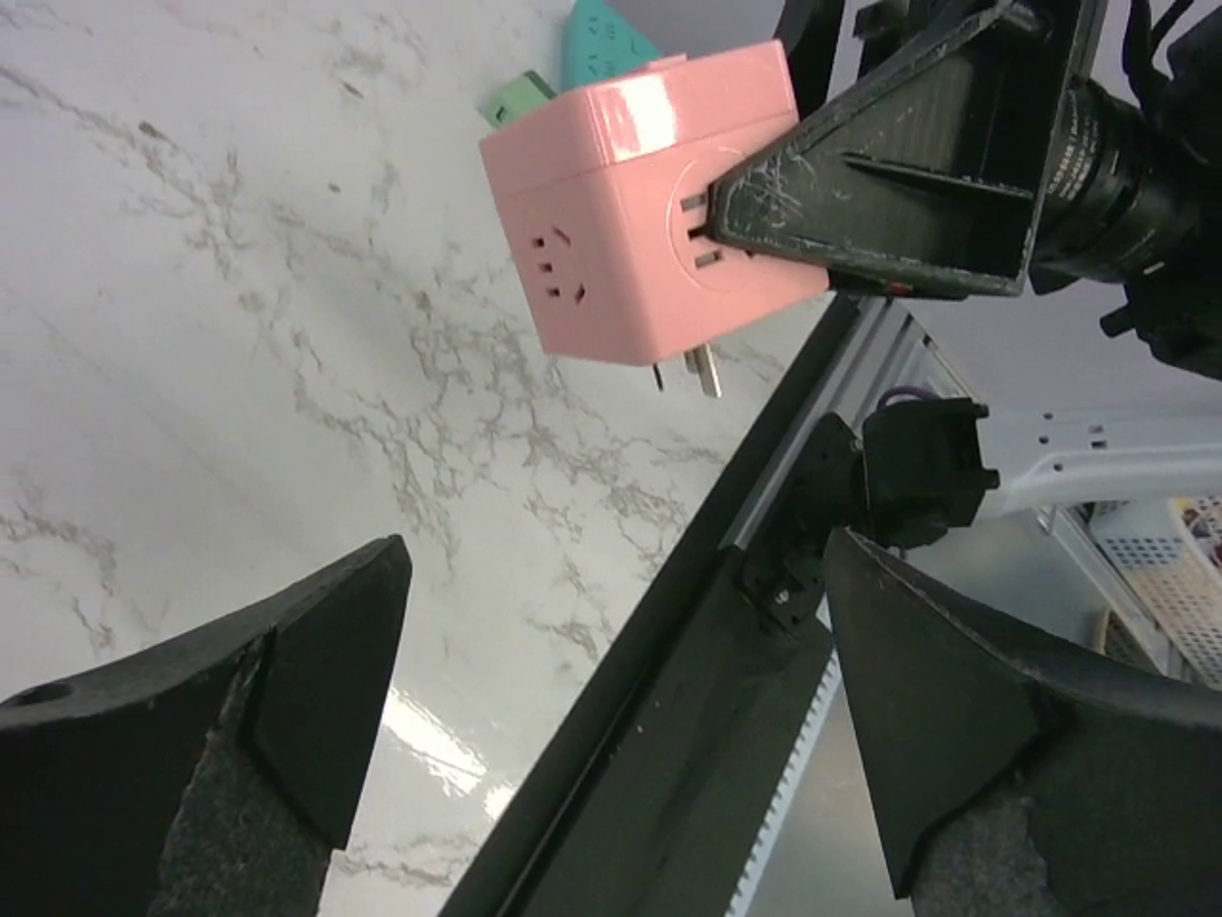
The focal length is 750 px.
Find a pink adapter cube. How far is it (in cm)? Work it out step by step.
Location: (600, 176)
Edges: (622, 79), (709, 340)
Span in pixels = √((709 − 622)² + (340 − 79)²) = 275 px
True span ≈ 5.7 cm
Depth = focal length × true span ÷ span in pixels = 750 × 5.7 ÷ 275 = 15.5 cm
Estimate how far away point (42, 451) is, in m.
0.326
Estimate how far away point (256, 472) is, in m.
0.372
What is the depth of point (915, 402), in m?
0.486
